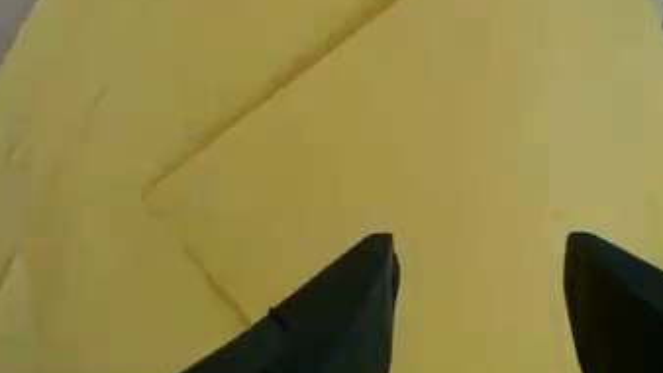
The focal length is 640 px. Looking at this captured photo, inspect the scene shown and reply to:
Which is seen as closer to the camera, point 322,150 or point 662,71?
point 322,150

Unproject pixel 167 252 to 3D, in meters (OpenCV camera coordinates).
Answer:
(-0.047, 0.019, 0.199)

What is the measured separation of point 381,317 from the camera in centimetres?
8.6

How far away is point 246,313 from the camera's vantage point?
0.685 feet

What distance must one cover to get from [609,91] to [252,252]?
17.0 centimetres

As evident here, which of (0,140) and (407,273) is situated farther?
(407,273)

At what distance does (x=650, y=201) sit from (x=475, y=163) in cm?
10.4

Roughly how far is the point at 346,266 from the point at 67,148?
0.408 ft

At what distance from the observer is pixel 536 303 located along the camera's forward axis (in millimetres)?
256

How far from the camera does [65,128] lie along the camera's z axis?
186 mm

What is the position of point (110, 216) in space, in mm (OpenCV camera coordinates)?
(-62, 8, 192)

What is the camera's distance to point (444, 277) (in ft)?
0.778

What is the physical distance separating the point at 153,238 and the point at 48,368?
43 millimetres

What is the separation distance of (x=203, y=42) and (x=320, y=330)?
0.146 meters

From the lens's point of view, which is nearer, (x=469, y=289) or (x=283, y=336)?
(x=283, y=336)

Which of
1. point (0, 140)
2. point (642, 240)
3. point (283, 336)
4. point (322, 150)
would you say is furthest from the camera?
point (642, 240)

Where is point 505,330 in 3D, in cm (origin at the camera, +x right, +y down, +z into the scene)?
(7.0, 5.8, 25.0)

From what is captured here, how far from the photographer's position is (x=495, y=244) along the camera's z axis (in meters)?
0.246

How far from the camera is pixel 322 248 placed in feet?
0.713

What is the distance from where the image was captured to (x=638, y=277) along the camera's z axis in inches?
3.19

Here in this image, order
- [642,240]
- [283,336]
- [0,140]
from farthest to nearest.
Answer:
[642,240] > [0,140] > [283,336]

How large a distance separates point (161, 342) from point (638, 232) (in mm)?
209

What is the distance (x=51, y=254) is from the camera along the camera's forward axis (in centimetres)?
18.7
